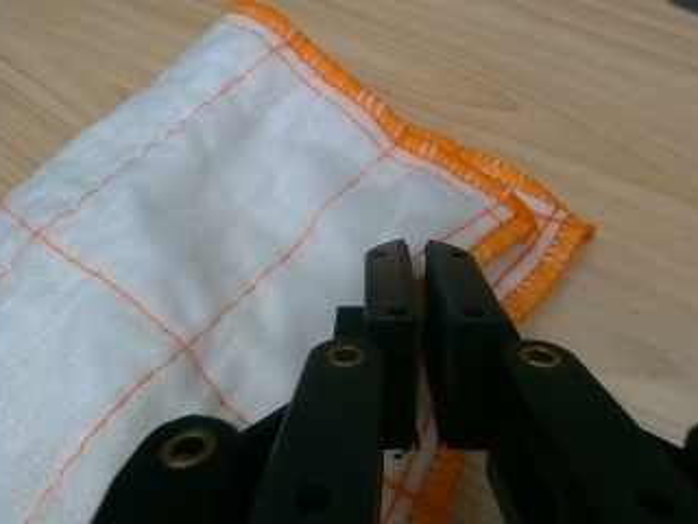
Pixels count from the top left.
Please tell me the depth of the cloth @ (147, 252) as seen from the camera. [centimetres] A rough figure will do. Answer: The camera is 10 cm from the cloth @ (147, 252).
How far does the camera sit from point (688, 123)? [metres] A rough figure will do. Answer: Approximately 0.15 m.
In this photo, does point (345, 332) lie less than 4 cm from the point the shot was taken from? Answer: no
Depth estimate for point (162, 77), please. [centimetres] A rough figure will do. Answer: About 16 cm.
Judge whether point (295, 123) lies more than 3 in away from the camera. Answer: yes
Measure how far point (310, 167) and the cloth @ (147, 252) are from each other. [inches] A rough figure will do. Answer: I get 2 in.
